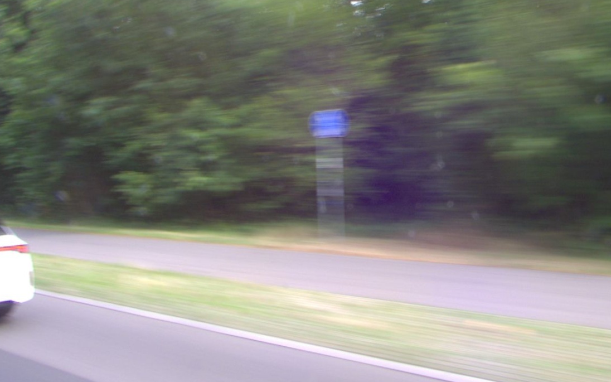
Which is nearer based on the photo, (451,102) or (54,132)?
(451,102)

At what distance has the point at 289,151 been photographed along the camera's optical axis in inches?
740

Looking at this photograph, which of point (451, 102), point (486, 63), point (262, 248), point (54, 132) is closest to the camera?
point (451, 102)

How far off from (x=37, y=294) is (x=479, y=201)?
30.2 feet

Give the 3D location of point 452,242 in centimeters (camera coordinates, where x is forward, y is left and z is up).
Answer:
(1195, -330, -113)

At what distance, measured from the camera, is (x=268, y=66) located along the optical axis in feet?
60.6

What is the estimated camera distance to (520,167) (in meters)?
11.0

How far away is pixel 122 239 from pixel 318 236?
5.42 m

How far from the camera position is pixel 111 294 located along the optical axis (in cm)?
851

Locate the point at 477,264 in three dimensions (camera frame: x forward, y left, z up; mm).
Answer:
(9590, -3122, -1286)

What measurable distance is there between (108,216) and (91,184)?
4.62 ft

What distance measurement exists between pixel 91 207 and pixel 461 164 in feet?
51.1

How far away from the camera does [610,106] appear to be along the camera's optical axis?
9858 millimetres

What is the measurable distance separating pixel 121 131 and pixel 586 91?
1457 centimetres

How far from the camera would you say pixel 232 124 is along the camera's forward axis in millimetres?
16693

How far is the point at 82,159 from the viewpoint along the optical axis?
70.7 ft

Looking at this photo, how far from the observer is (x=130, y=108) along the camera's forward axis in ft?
62.6

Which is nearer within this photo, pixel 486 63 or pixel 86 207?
pixel 486 63

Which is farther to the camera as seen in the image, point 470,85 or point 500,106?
point 500,106

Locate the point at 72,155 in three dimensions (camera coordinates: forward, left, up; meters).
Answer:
(21.19, 8.16, 1.24)

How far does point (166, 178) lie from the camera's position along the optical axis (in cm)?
1780

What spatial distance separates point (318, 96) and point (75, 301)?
10367 mm

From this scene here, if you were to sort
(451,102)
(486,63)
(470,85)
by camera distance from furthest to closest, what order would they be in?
(486,63), (451,102), (470,85)
